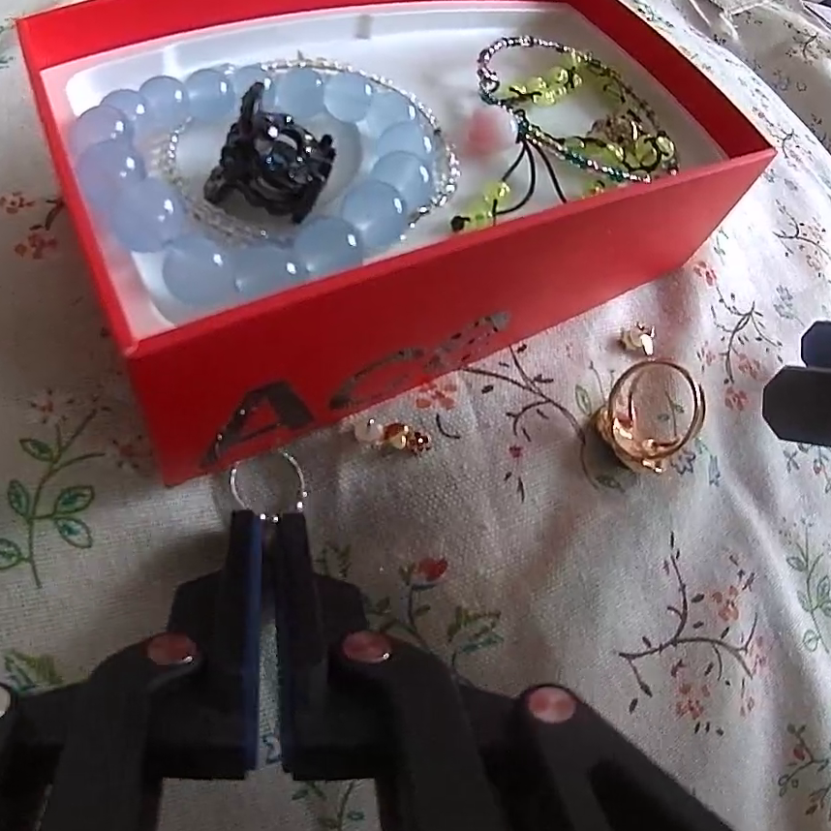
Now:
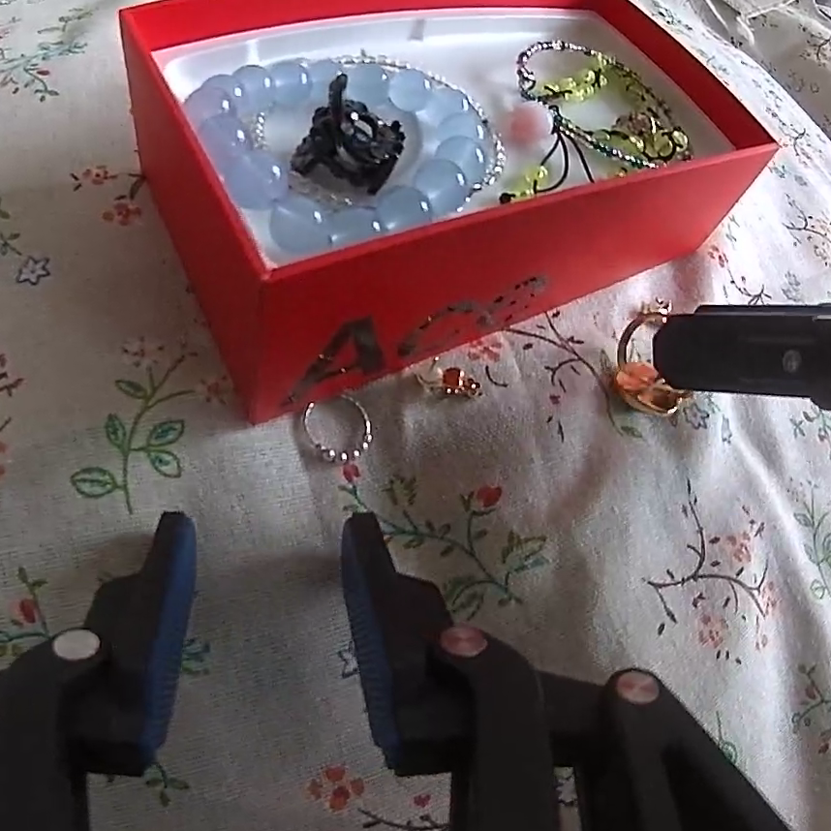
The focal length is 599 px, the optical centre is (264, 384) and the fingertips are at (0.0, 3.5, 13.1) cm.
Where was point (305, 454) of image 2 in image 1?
[228, 522]
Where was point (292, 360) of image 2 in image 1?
[194, 430]
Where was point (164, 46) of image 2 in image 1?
[67, 59]
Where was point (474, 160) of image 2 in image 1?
[417, 180]
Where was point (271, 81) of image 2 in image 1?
[183, 94]
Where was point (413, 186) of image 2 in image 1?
[339, 216]
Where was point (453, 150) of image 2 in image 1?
[392, 169]
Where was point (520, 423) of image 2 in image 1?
[472, 483]
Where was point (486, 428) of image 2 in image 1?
[432, 490]
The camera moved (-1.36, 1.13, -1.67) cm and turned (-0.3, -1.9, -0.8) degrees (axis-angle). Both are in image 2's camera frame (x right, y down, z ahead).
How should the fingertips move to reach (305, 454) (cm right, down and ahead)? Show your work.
In image 1: (228, 522)
Lens distortion: small
Without the rotation = (228, 522) rotated by (0.3, 1.9, 0.8) degrees = (246, 518)
Parallax in y = 518 − 454 = 64 px
Pixels from centre = 518 − 384 = 134 px
Depth = (focal length × move down − pixels from centre × move ahead) ÷ parallax = (599 × 1.13 − 134 × (-1.67)) ÷ 64 = (676.87 − (-223.78)) ÷ 64 = 900.65 ÷ 64 = 14.1 cm
Right of the camera = (x − centre x) × depth ÷ focal length = (305 − 264) × 14.1 ÷ 599 = 1.0 cm
Down from the camera = (y − centre y) × depth ÷ focal length = (454 − 384) × 14.1 ÷ 599 = 1.6 cm
Offset = (right, down, depth) − fingertips = (1.0, 1.6, 14.1) − (0.0, 3.5, 13.1) = (1.0, -1.9, 1.0) cm
Between the fingers? maybe
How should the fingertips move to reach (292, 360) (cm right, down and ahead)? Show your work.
In image 1: (194, 430)
Lens distortion: small
Without the rotation = (194, 430) rotated by (0.3, 1.9, 0.8) degrees = (213, 426)
Parallax in x = 213 − 292 = -79 px
Pixels from centre = 213 − 264 = -51 px
Depth = (focal length × move right − pixels from centre × move ahead) ÷ parallax = (599 × (-1.36) − (-51) × (-1.67)) ÷ (-79) = (-814.64 − 85.17) ÷ (-79) = -899.81 ÷ (-79) = 11.4 cm
Right of the camera = (x − centre x) × depth ÷ focal length = (292 − 264) × 11.4 ÷ 599 = 0.5 cm
Down from the camera = (y − centre y) × depth ÷ focal length = (360 − 384) × 11.4 ÷ 599 = -0.5 cm
Offset = (right, down, depth) − fingertips = (0.5, -0.5, 11.4) − (0.0, 3.5, 13.1) = (0.5, -4.0, -1.7) cm
Between the fingers? no
